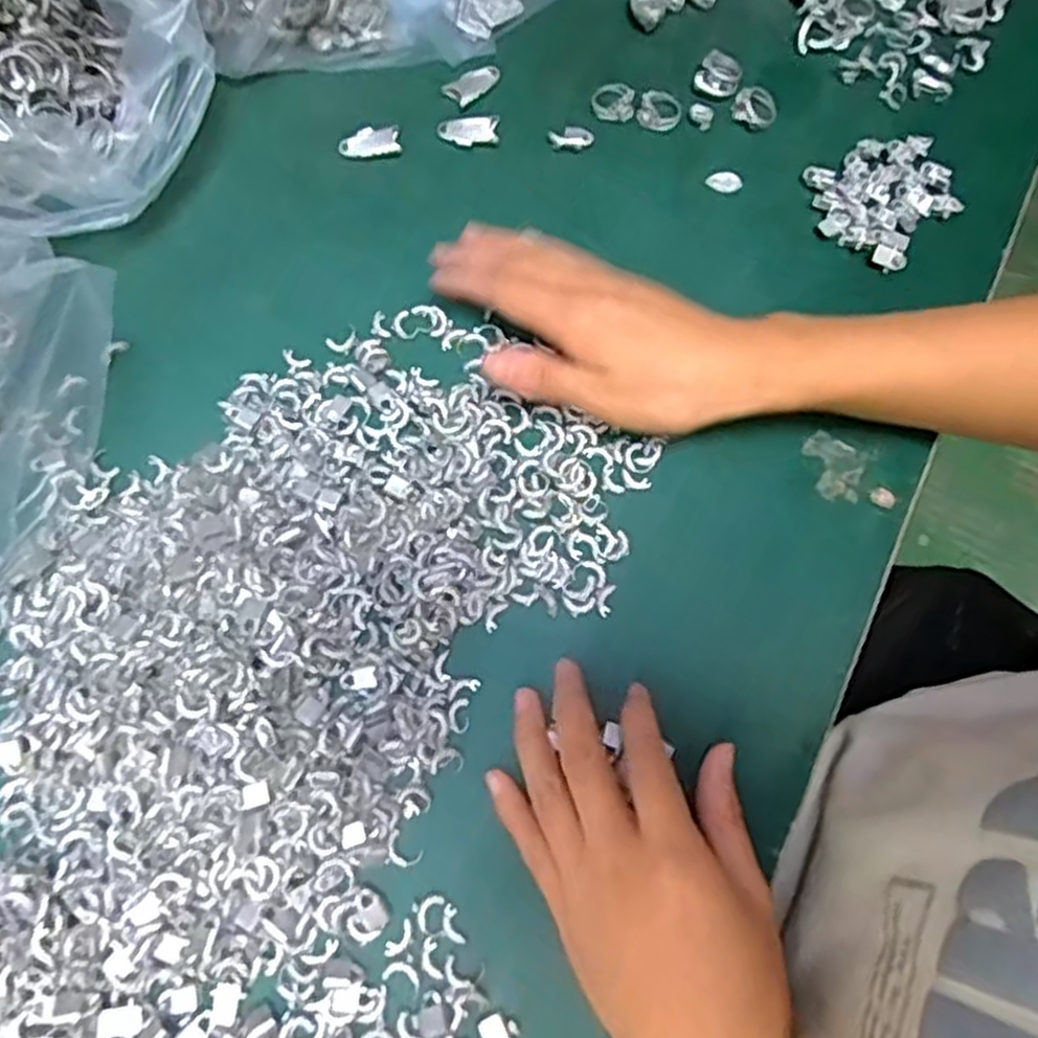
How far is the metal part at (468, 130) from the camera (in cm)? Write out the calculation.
Endpoints: (437, 132), (497, 129)
True size: about 3.1 cm
Apparent size = sqrt((497 - 437)^2 + (132 - 129)^2) = 60 px
Focal length: about 820 px
Depth = focal length * true size / apparent size = 820 * 3.1 / 60 = 42.4 cm
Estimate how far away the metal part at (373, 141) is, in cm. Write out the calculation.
Endpoints: (337, 149), (400, 142)
True size: about 3.2 cm
Apparent size = sqrt((400 - 337)^2 + (149 - 142)^2) = 63 px
Depth = focal length * true size / apparent size = 820 * 3.2 / 63 = 41.7 cm
